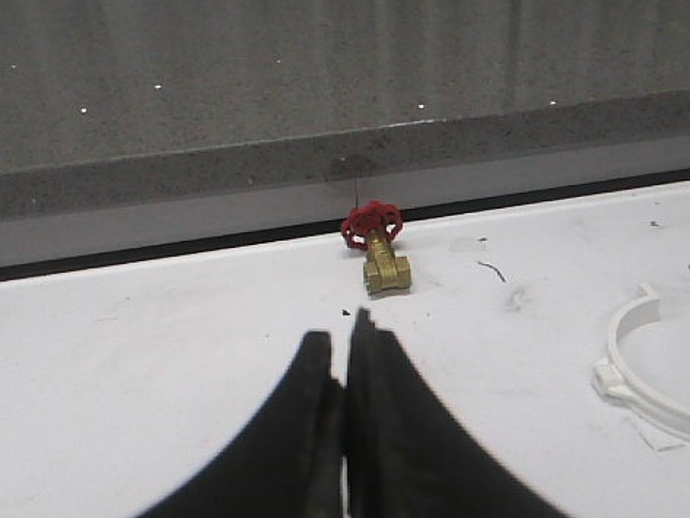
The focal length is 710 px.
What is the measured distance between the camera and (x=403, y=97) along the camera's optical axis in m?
0.632

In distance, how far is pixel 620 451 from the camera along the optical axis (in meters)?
0.418

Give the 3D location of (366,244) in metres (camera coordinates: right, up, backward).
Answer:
(0.018, 0.012, -0.578)

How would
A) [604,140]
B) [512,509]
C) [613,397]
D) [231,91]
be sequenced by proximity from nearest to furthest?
[512,509]
[613,397]
[604,140]
[231,91]

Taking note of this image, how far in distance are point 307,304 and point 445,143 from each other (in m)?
0.182

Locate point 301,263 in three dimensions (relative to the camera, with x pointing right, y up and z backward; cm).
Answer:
(-3.6, -0.4, -59.3)

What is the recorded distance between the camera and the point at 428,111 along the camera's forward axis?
1.972 feet

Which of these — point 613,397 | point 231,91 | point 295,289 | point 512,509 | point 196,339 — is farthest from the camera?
point 231,91

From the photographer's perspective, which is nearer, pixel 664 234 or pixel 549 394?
pixel 549 394

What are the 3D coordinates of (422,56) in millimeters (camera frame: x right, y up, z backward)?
(79, 207, -721)

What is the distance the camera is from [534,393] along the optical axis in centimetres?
45.8

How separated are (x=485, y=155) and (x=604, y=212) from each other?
120 millimetres

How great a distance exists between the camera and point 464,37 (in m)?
0.762

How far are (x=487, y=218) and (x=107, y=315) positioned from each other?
329mm

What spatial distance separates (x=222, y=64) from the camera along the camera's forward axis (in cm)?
72.9

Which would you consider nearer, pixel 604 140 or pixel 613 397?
pixel 613 397

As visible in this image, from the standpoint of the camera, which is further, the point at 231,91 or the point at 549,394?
the point at 231,91

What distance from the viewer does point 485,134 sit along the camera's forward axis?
60.0cm

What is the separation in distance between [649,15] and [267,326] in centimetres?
57.0

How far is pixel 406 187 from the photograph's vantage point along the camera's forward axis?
62.3cm

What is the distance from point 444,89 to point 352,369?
550mm

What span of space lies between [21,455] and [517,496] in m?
0.434

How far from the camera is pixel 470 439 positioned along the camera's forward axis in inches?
3.45
